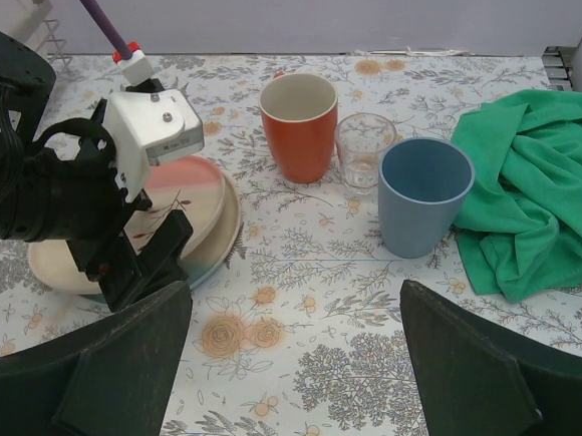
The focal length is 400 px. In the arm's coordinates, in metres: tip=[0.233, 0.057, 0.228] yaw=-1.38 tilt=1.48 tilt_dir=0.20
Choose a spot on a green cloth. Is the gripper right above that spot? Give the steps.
Green cloth: at (537, 218)
Going straight down, the gripper lands at: (319, 412)
Error right in the picture ~ 0.194 m
Error up in the picture ~ 0.142 m
Picture right, in the arm's axes = (cos(yaw), sin(yaw)) = (cos(-1.38), sin(-1.38)) = (0.190, -0.982)
Picture up, in the arm's axes = (-sin(yaw), cos(yaw)) = (0.982, 0.190)
Move = error right * picture right + error up * picture up = 0.194 * (0.190, -0.982) + 0.142 * (0.982, 0.190) = (0.176, -0.164) m
Goal = tip + move = (0.233, 0.057) + (0.176, -0.164) = (0.409, -0.107) m
Length of the move = sqrt(0.176**2 + (-0.164)**2) = 0.241 m
Lined up (within 0.02 m)? 0.241 >= 0.02, so no
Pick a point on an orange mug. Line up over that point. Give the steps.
Orange mug: at (299, 102)
Going straight down, the gripper lands at: (319, 412)
Error right in the picture ~ -0.012 m
Error up in the picture ~ 0.307 m
Picture right, in the arm's axes = (cos(yaw), sin(yaw)) = (cos(-1.38), sin(-1.38)) = (0.190, -0.982)
Picture up, in the arm's axes = (-sin(yaw), cos(yaw)) = (0.982, 0.190)
Move = error right * picture right + error up * picture up = -0.012 * (0.190, -0.982) + 0.307 * (0.982, 0.190) = (0.299, 0.070) m
Goal = tip + move = (0.233, 0.057) + (0.299, 0.070) = (0.532, 0.127) m
Length of the move = sqrt(0.299**2 + 0.070**2) = 0.307 m
Lined up already (within 0.02 m)? 0.307 >= 0.02, so no
